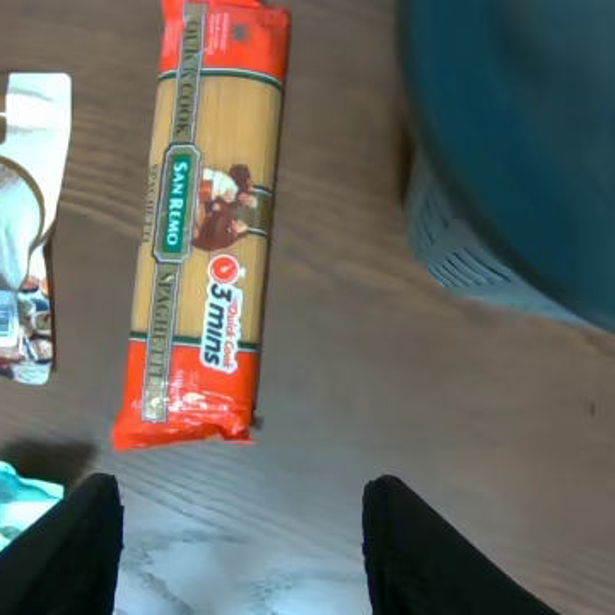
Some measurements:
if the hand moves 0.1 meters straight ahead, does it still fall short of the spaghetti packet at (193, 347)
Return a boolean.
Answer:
true
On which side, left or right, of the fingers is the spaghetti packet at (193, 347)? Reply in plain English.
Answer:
Measured against the claw, the spaghetti packet at (193, 347) lies left.
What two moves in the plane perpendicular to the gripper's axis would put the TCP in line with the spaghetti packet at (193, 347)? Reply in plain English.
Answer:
To line the gripper up with the spaghetti packet at (193, 347) in its own frame, it should move 0.031 meters left and 0.108 meters down.
